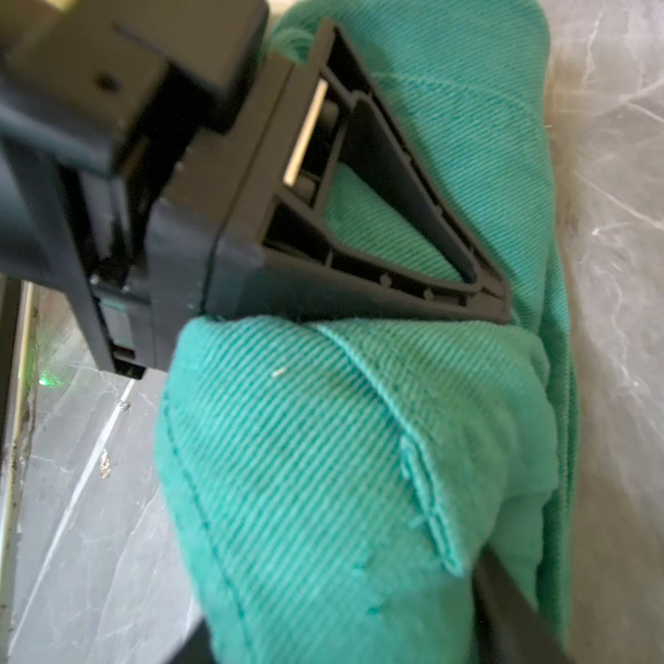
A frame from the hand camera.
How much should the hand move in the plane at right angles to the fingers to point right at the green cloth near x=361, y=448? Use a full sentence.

For the TCP to aim directly at the green cloth near x=361, y=448, the required in-plane correction is 0.0 centimetres to the right and 4.7 centimetres up.

